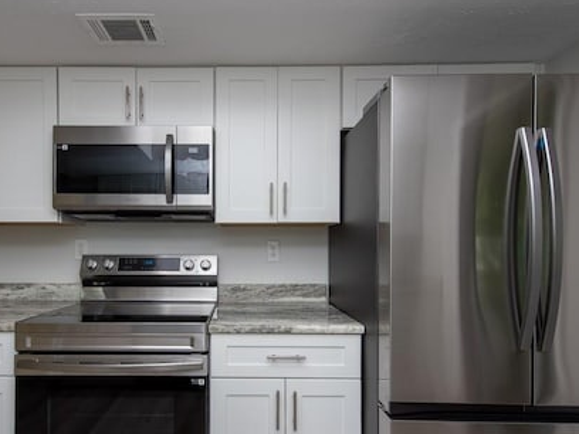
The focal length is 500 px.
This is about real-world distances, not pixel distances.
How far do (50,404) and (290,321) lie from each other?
1.02m

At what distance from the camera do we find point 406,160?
1638mm

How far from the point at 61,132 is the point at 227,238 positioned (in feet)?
3.27

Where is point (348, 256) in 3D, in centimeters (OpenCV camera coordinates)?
(26, 18, 227)

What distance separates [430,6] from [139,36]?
3.74 feet

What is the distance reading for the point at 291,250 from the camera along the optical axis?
2731 millimetres

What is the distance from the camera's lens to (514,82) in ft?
5.41

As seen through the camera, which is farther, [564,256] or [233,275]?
[233,275]

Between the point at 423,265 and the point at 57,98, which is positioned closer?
the point at 423,265

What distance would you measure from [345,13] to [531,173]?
90cm

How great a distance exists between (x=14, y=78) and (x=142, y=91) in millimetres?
621

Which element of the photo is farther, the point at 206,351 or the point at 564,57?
the point at 564,57

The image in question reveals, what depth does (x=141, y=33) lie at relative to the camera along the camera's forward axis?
203 centimetres

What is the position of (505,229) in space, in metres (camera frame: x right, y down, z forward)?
(0.65, 0.04, 1.60)

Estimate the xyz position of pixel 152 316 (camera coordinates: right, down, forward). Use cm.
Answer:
(-59, 43, 206)

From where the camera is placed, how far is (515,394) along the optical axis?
162cm

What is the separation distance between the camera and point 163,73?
2.37m

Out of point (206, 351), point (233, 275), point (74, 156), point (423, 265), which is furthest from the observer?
point (233, 275)

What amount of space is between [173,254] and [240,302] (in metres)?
0.45

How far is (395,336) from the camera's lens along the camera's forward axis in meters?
1.62

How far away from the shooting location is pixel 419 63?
8.21 feet

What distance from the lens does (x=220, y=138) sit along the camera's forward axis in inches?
93.9

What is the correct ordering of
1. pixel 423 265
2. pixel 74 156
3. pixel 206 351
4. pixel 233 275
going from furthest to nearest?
pixel 233 275 → pixel 74 156 → pixel 206 351 → pixel 423 265
